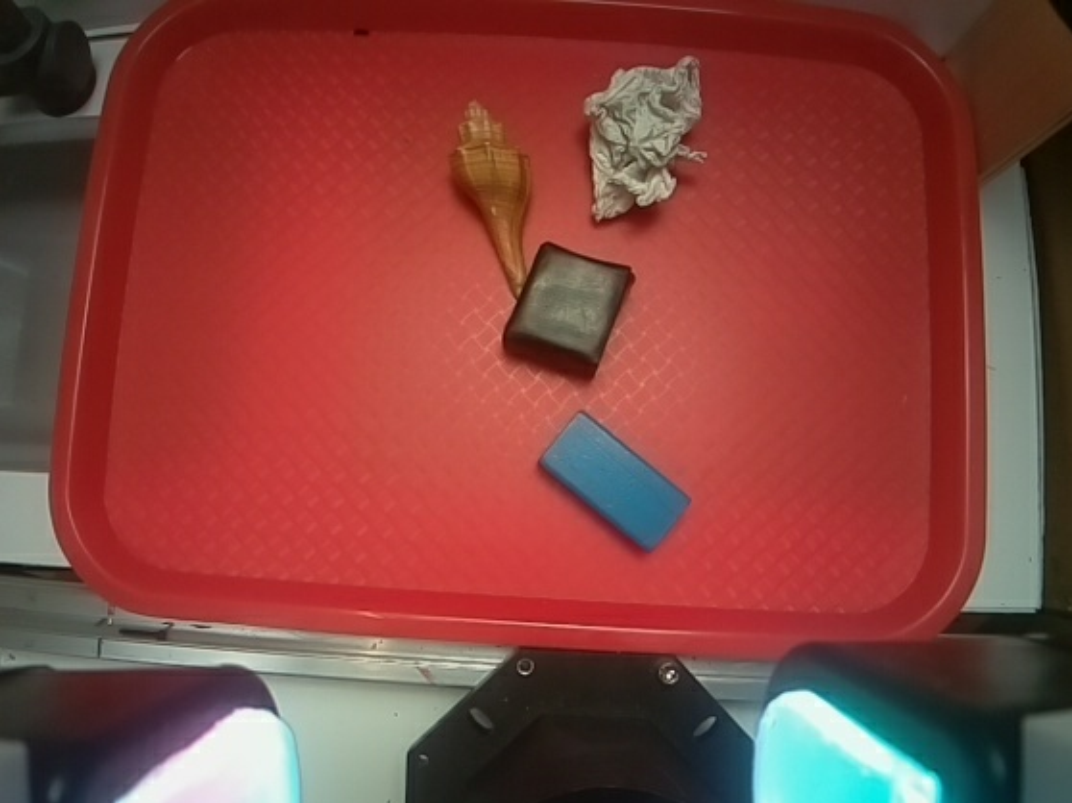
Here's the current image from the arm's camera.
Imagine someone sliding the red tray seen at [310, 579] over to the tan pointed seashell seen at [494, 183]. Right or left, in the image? Right
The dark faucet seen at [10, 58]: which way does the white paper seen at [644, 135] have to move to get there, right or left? Left
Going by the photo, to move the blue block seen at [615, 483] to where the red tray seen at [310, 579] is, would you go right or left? Left
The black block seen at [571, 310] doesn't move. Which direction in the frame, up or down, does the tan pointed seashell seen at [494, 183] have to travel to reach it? Down
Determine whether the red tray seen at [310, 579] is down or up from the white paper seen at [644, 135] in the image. Down
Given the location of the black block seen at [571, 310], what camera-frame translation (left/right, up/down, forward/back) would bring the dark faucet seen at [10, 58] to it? 0.265 metres right, 0.131 metres down, 0.007 metres back
